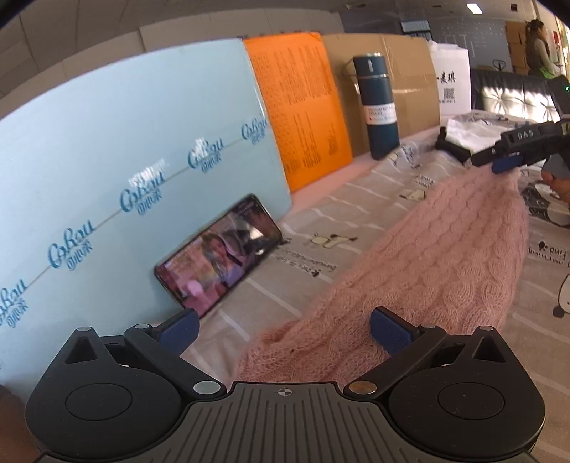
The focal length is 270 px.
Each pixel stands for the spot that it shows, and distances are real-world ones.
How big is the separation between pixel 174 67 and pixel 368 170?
0.336 meters

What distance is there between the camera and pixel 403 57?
506mm

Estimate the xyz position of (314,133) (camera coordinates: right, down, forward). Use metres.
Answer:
(0.052, -0.205, 0.459)

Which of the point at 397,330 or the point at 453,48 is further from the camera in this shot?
the point at 453,48

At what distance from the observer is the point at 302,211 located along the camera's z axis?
1.230ft

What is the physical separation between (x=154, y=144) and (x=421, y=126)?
68.9 centimetres

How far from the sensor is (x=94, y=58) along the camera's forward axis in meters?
2.231

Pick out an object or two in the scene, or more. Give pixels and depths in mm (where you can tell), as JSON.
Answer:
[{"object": "light blue box", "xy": [125, 153], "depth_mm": 205}, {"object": "pink cable-knit sweater", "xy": [442, 256]}, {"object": "printed bedsheet", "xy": [356, 199], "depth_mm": 379}, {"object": "phone", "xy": [217, 260], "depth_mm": 288}]

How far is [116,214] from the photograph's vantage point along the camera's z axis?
20.9 centimetres

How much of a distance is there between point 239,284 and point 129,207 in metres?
0.144

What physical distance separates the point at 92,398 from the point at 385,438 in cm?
6.9

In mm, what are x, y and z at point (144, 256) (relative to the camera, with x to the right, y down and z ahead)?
(-140, 11, 237)

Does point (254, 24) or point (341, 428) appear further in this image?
point (254, 24)

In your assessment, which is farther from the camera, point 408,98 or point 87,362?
point 408,98

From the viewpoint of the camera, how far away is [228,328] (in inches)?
9.24

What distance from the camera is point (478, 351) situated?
7.3 centimetres

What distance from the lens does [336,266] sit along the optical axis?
0.847 ft

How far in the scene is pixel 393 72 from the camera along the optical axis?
0.508 m
